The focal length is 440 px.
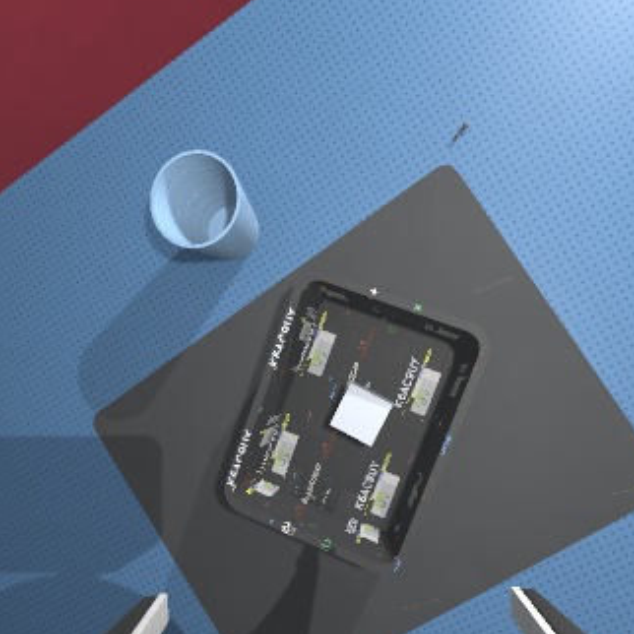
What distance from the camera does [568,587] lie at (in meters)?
0.377

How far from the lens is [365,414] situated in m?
0.393

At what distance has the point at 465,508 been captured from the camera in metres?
0.406

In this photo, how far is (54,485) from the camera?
1.619 feet

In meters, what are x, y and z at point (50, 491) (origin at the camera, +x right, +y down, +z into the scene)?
(-0.311, 0.210, 0.493)

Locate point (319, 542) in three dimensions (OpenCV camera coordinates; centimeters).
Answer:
(0.3, 19.6, 34.7)

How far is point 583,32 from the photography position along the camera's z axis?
1.489ft

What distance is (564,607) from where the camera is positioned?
1.229ft

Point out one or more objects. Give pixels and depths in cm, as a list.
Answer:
- cup (203, 205): 47.7 cm
- bin (327, 463): 43.5 cm
- block (361, 414): 39.4 cm

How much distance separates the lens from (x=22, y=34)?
52.4 cm

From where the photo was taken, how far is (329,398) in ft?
1.458
